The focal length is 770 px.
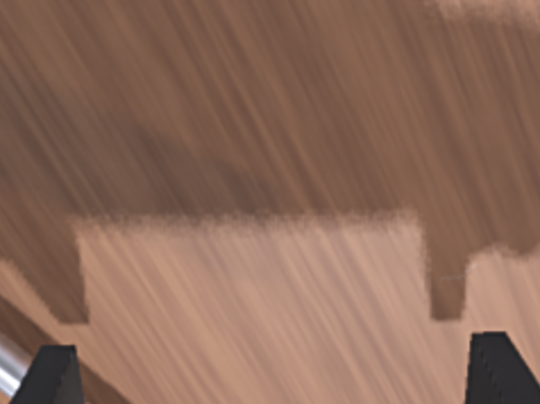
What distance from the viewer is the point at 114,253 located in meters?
0.17

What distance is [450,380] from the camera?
0.586 feet

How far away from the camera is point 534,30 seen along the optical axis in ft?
0.48

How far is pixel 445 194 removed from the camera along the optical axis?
6.30 inches

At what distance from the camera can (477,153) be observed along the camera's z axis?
0.16 meters

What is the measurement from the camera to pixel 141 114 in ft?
0.51

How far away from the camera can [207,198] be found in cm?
16.1

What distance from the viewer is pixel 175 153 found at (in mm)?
157
